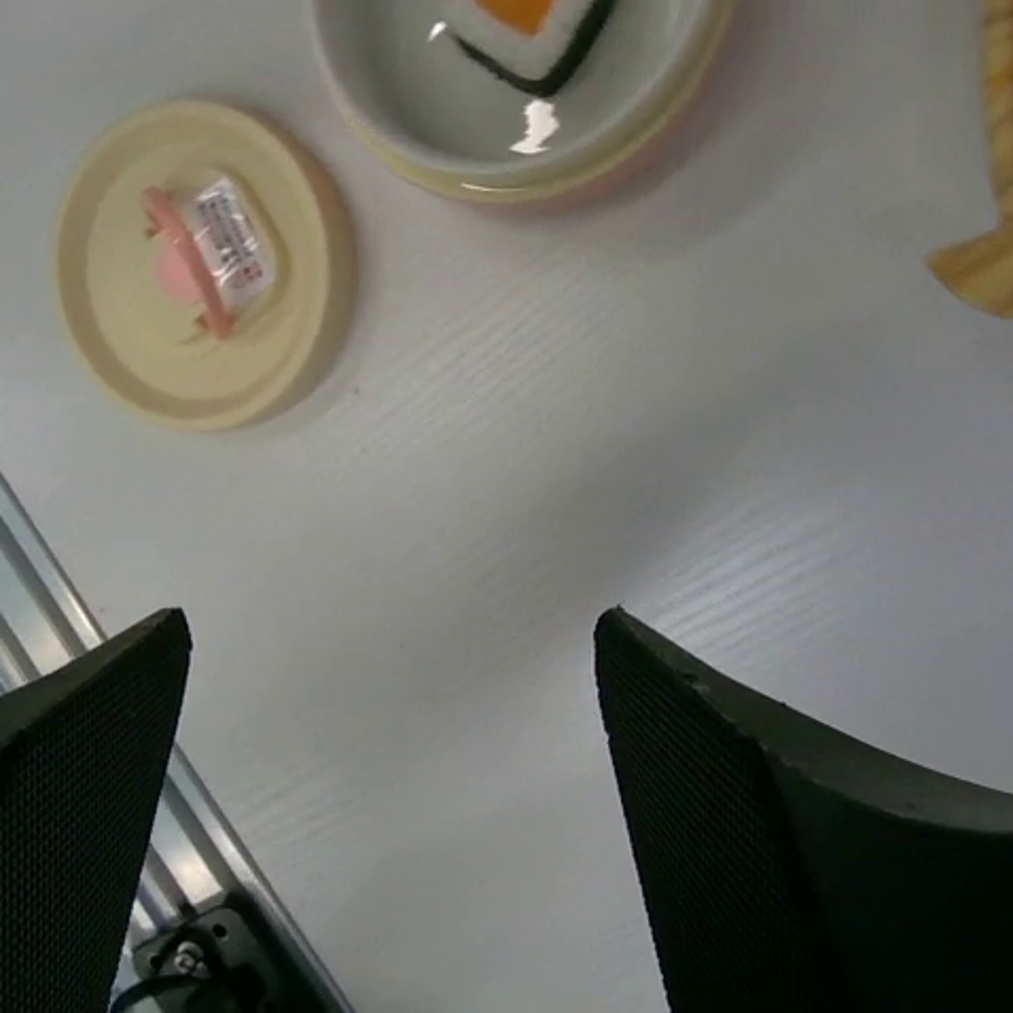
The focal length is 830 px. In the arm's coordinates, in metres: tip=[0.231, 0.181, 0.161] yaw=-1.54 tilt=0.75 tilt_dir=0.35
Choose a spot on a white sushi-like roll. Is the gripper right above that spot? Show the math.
White sushi-like roll: pixel (524, 28)
Going straight down, the gripper lands at: (510, 498)
Error right in the picture ≈ 0.005 m
Error up in the picture ≈ 0.139 m
Picture right, in the arm's axes = (cos(yaw), sin(yaw)) = (cos(-1.54), sin(-1.54)) = (0.031, -1.000)
Picture up, in the arm's axes = (-sin(yaw), cos(yaw)) = (1.000, 0.031)
Move = error right × picture right + error up × picture up = 0.005 × (0.031, -1.000) + 0.139 × (1.000, 0.031) = (0.139, -0.001) m
New position = tip + move = (0.231, 0.181) + (0.139, -0.001) = (0.370, 0.180) m
Distance to move = √(0.139² + (-0.001)²) = 0.139 m
Lined up (within 0.02 m)? 0.139 ≥ 0.02, so no
